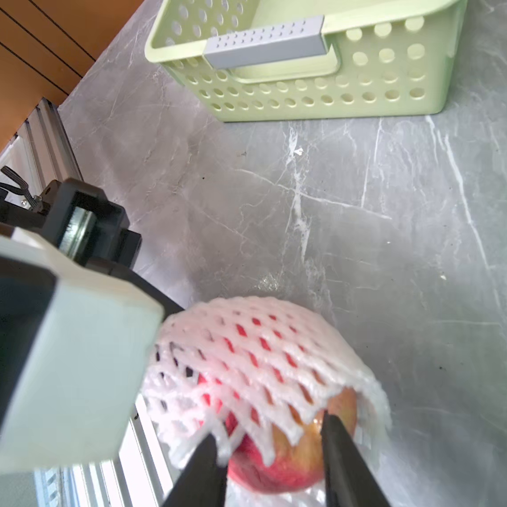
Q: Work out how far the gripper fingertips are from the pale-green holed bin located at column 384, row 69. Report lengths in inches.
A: Distance from the fingertips to the pale-green holed bin located at column 384, row 69: 7.2in.
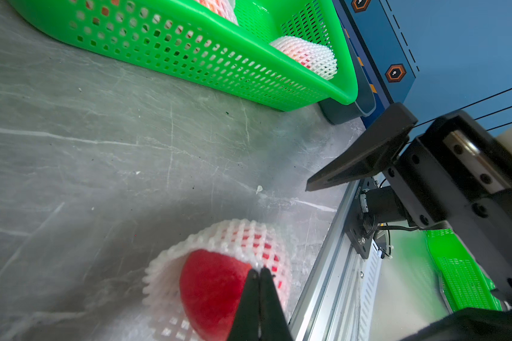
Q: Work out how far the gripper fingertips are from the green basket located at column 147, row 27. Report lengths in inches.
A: Distance from the fingertips to the green basket located at column 147, row 27: 6.5in.
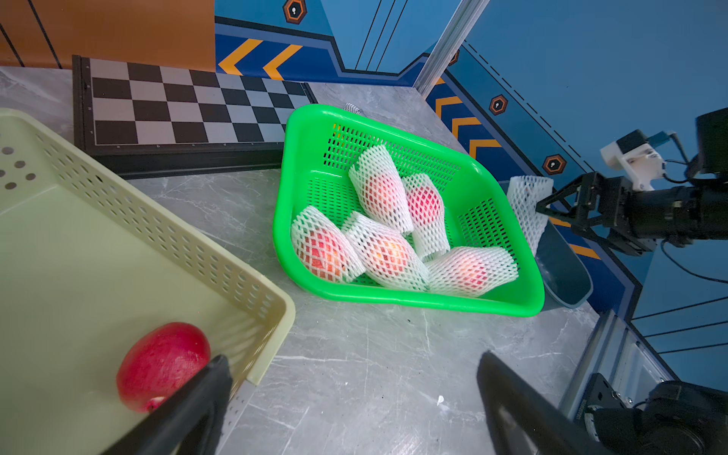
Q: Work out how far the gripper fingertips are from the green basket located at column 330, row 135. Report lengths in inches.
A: Distance from the fingertips to the green basket located at column 330, row 135: 13.4in.
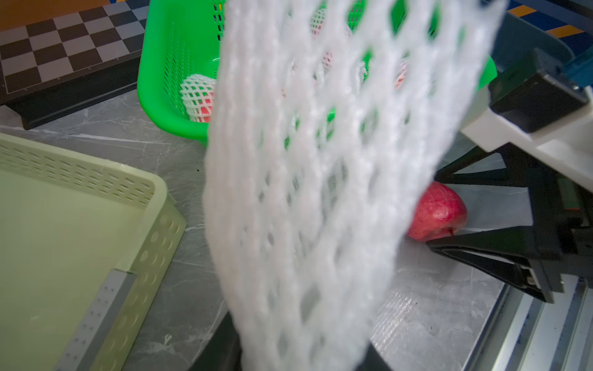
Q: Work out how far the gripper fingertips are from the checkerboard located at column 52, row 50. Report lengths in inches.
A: Distance from the fingertips to the checkerboard located at column 52, row 50: 17.4in.
